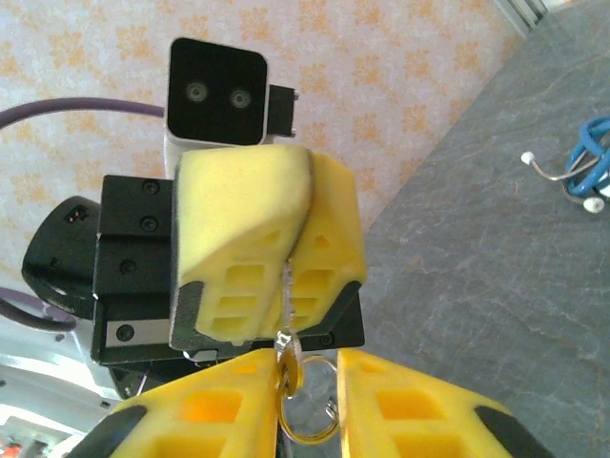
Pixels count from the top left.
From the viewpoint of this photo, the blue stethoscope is 310 mm away.
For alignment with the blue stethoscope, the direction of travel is right.
